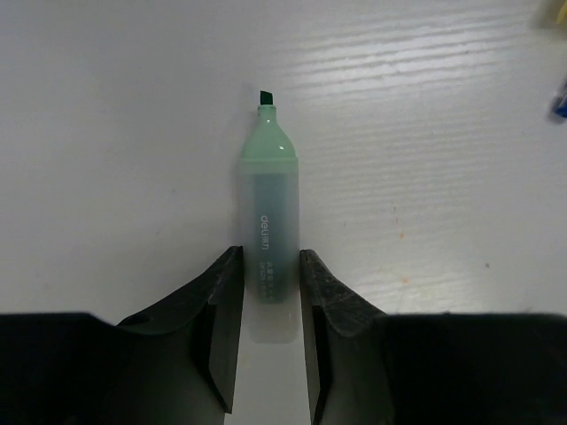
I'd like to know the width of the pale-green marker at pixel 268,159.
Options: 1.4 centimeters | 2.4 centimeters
2.4 centimeters

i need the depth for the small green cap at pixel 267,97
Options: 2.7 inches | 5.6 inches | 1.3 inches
5.6 inches

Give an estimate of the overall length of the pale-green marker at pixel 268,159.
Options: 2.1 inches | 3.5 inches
3.5 inches

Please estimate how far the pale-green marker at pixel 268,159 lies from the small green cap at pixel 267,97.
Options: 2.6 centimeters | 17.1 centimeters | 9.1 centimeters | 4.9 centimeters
2.6 centimeters

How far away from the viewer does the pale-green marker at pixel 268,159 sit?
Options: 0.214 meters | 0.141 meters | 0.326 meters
0.141 meters

